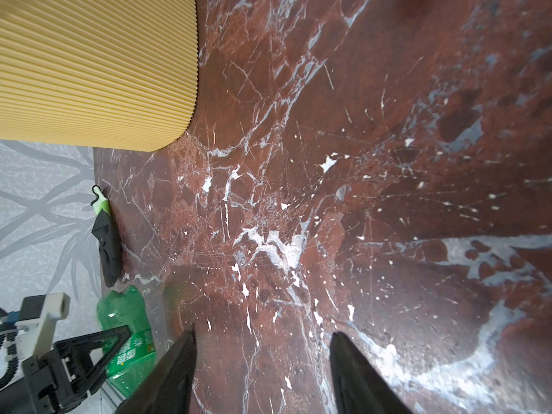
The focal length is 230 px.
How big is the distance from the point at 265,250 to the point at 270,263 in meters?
0.013

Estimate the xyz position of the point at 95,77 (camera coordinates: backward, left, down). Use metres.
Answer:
(-0.203, 0.166, -0.111)

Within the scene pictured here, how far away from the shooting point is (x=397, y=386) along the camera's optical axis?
0.147m

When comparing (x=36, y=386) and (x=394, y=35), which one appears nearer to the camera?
(x=394, y=35)

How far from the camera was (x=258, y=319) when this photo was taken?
22.3 centimetres

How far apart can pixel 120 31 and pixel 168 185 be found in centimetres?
18.0

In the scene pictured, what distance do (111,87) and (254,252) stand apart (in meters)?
0.204

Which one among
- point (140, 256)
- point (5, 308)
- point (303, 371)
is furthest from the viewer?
point (5, 308)

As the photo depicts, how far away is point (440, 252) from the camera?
0.442 feet

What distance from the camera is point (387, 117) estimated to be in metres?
0.151

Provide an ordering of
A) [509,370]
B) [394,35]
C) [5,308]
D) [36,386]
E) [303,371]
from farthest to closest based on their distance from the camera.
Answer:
[5,308] > [36,386] > [303,371] > [394,35] > [509,370]

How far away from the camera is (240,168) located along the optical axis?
9.36 inches

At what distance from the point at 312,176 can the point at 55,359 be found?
345mm

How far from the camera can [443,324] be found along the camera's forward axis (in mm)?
134

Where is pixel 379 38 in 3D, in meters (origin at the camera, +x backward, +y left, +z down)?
(-0.154, -0.065, -0.100)

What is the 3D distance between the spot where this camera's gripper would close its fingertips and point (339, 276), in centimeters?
9.4

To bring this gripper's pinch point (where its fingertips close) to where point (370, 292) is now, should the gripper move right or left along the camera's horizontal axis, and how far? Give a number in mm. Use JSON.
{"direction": "right", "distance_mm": 69}

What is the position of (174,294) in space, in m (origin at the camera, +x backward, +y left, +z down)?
(-0.330, 0.149, 0.119)

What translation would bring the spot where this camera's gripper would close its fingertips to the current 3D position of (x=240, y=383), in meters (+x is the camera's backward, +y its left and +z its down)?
(-0.145, 0.029, 0.120)

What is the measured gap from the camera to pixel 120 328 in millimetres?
305

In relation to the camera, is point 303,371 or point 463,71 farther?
point 303,371

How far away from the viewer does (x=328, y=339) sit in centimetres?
17.6

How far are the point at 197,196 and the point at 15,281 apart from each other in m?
0.629

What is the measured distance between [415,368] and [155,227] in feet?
1.199

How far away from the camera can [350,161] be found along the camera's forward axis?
0.166m

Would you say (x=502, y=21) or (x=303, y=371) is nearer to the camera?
(x=502, y=21)

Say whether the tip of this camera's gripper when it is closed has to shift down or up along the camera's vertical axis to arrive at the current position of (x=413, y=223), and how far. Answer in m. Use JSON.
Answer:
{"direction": "up", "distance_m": 0.042}
